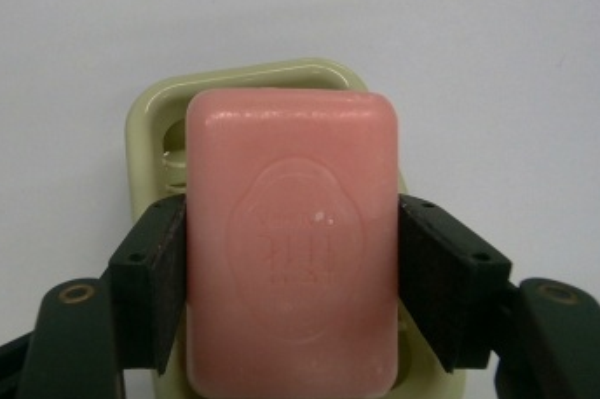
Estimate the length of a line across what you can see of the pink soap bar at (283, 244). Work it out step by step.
True size ≈ 4.6 cm
Edge pixels: (189, 244), (396, 244)
Size in pixels = 396 − 189 = 207 px
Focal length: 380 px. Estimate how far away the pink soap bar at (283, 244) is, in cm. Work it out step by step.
Depth = focal length × true size ÷ size in pixels = 380 × 4.6 ÷ 207 = 8.4 cm
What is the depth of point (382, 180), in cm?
8.3
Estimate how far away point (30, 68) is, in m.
0.167
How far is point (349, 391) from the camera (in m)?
0.080
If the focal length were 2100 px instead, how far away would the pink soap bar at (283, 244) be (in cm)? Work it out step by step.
Depth = focal length × true size ÷ size in pixels = 2100 × 4.6 ÷ 207 = 46.7 cm
